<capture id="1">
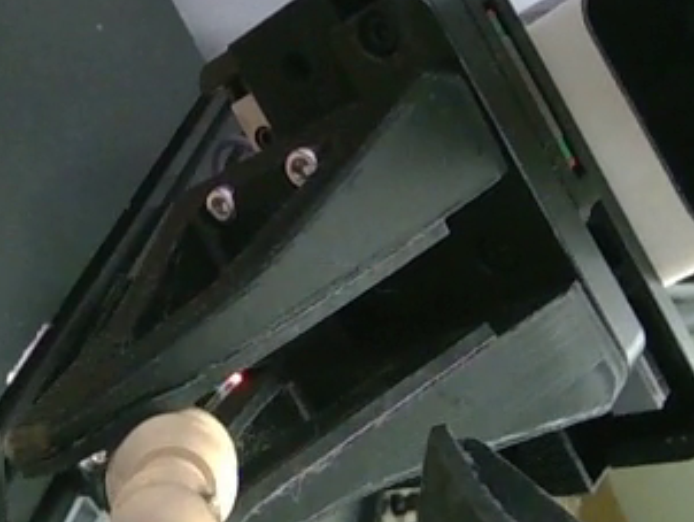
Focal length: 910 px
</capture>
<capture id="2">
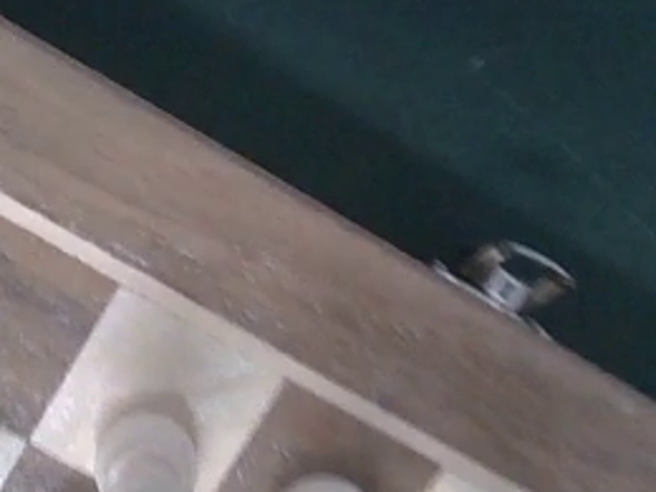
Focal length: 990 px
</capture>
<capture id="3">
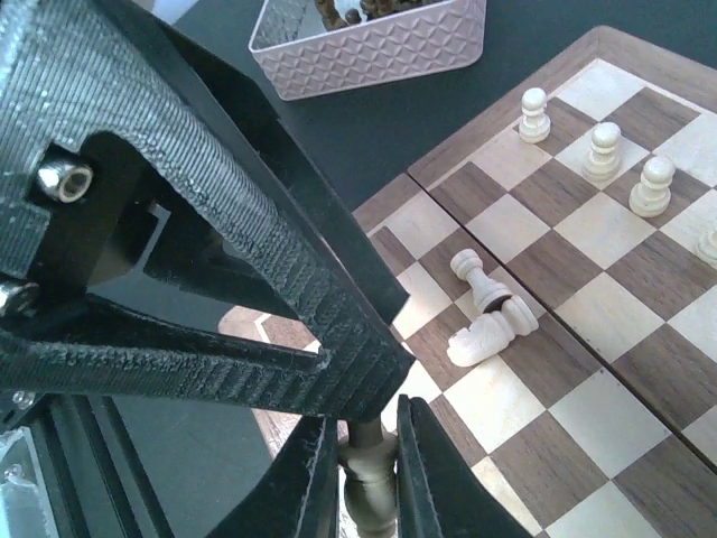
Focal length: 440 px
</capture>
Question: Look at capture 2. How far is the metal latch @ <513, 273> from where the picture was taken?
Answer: 17.3 centimeters.

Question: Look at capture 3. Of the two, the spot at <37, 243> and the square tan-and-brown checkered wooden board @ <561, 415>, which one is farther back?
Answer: The square tan-and-brown checkered wooden board @ <561, 415>.

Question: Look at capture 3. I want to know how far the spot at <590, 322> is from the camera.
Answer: 18.2 centimeters.

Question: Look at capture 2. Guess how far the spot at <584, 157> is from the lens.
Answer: 18.7 centimeters.

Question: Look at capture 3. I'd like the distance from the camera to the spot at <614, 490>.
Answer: 15.5 centimeters.

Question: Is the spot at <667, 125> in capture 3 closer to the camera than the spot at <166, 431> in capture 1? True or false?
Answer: False.

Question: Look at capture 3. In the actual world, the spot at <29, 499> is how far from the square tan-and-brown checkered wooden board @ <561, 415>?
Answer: 32.4 centimeters.

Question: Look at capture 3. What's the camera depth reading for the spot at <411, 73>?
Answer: 32.5 centimeters.

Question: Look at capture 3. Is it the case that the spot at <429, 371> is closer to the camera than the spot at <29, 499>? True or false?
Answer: True.

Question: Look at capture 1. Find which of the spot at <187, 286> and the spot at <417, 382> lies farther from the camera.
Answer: The spot at <187, 286>.

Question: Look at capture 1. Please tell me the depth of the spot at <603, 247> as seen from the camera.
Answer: 16.4 centimeters.

